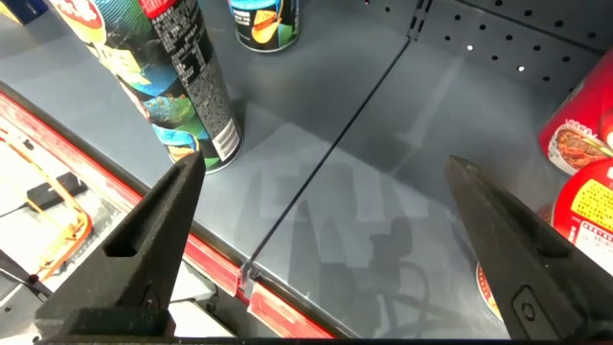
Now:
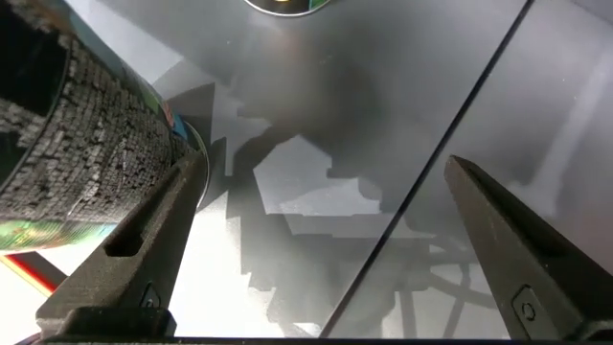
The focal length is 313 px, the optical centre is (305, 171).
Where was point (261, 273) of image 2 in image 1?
[271, 194]
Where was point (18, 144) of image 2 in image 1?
[199, 70]
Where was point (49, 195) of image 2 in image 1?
[198, 94]
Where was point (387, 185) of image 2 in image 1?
[345, 147]
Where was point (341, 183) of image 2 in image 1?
[318, 147]
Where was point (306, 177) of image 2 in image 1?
[297, 145]
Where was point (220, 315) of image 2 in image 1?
[247, 217]
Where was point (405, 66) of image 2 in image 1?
[355, 87]
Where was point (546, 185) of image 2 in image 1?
[443, 146]
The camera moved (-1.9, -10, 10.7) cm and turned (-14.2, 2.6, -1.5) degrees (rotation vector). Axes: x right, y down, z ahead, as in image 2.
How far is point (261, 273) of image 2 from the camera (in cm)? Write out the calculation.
Match in image 1: (271, 194)
Lens distortion: small
Without the rotation = (271, 194) rotated by (14.2, -2.6, 1.5) degrees = (256, 115)
Parallax in y = 115 - 273 = -158 px
Pixels from centre = 115 - 171 = -56 px
Depth = (focal length * move down - pixels from centre * move ahead) / parallax = (313 * (-10) - (-56) * 10.7) / (-158) = (-3130 - (-599.2)) / (-158) = -2530.8 / (-158) = 16.0 cm
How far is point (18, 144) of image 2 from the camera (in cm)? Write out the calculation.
Match in image 1: (199, 70)
Lens distortion: small
Without the rotation = (199, 70) rotated by (14.2, -2.6, 1.5) degrees = (172, -32)
Parallax in y = -32 - 144 = -176 px
Pixels from centre = -32 - 171 = -203 px
Depth = (focal length * move down - pixels from centre * move ahead) / parallax = (313 * (-10) - (-203) * 10.7) / (-176) = (-3130 - (-2172.1)) / (-176) = -957.9 / (-176) = 5.4 cm
